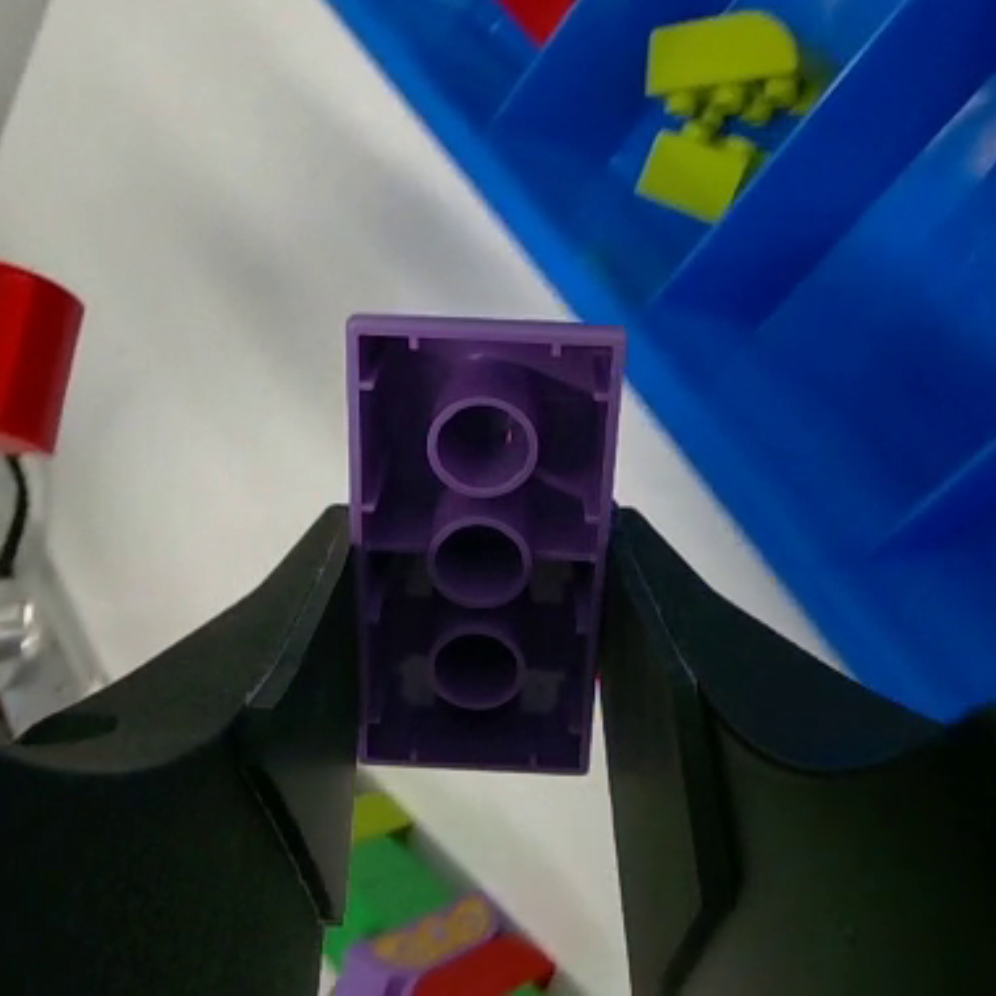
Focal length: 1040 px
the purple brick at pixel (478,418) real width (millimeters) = 30
